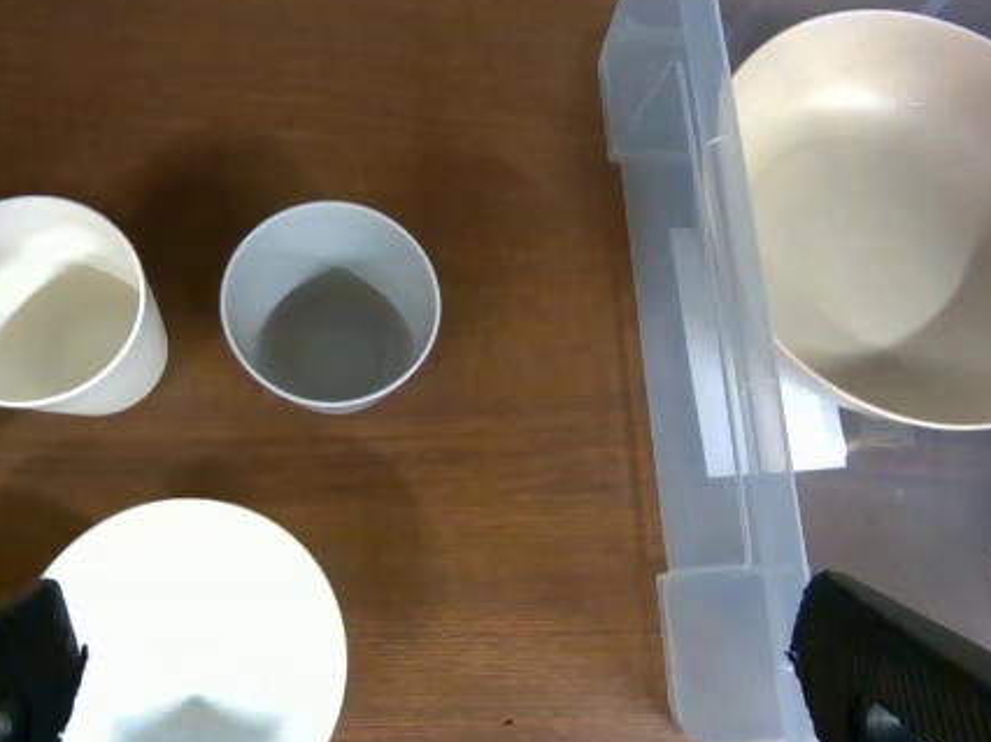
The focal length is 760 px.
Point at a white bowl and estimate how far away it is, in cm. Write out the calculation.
Pixel: (945, 233)
Edge pixels: (908, 15), (977, 428)
Size in the image = sqrt((977 - 908)^2 + (428 - 15)^2) = 419 px
True size: about 19.8 cm
Depth = focal length * true size / size in the image = 760 * 19.8 / 419 = 35.9 cm
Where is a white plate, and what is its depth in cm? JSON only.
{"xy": [205, 617], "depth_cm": 31.1}
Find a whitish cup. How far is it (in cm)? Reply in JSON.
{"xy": [36, 324], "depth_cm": 32.2}
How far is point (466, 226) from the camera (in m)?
0.375
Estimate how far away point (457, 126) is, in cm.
38.8
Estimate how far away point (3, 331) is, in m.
0.304
